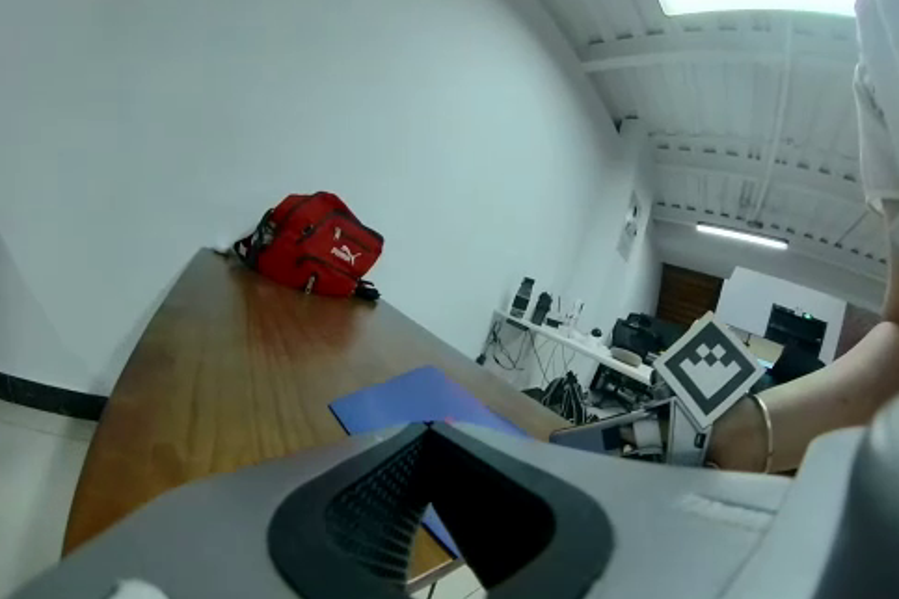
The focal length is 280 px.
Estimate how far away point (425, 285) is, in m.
1.321
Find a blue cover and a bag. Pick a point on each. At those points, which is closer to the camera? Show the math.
Blue cover: at (421, 395), depth ≈ 39.1 cm
Bag: at (309, 242), depth ≈ 74.3 cm
Compare the depths: 39.1 < 74.3
Closer: blue cover
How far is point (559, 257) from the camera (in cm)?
200.3
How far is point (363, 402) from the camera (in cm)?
32.5
